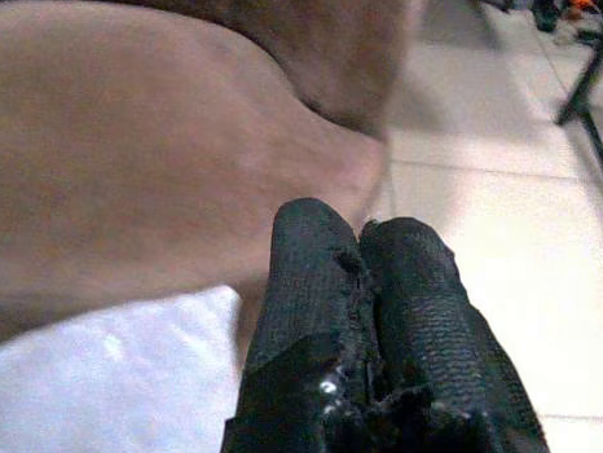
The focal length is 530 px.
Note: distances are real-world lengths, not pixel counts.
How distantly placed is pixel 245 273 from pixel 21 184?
24.3 centimetres

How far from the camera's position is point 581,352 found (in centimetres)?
94.2

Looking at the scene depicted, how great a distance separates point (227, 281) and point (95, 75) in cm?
32.5

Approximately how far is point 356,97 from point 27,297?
415 mm

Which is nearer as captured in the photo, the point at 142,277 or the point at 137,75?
the point at 142,277

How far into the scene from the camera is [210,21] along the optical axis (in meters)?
0.815

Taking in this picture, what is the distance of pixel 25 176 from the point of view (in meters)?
0.544

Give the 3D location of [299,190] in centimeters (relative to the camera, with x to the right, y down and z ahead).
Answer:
(-0.2, -4.1, 59.6)

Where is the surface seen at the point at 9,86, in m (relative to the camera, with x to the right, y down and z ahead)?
(-0.342, -0.165, 0.619)

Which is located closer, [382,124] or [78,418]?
[78,418]

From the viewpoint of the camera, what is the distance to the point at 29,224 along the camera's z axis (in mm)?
521

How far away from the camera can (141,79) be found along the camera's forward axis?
2.160 feet

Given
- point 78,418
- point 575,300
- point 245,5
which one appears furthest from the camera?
point 575,300

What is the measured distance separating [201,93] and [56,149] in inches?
7.30

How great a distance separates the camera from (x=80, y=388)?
0.482 meters

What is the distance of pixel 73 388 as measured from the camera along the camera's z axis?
48.1 cm

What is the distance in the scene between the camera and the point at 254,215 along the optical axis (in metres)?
0.563

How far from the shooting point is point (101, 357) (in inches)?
19.31

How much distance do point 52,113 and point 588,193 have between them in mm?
1130

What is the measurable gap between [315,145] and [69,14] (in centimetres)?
44.0

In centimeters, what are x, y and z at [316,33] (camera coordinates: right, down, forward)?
(1.8, -23.5, 62.6)

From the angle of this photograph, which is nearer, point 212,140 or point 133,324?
point 133,324

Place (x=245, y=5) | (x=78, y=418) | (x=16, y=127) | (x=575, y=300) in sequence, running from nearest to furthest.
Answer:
(x=78, y=418) → (x=16, y=127) → (x=245, y=5) → (x=575, y=300)
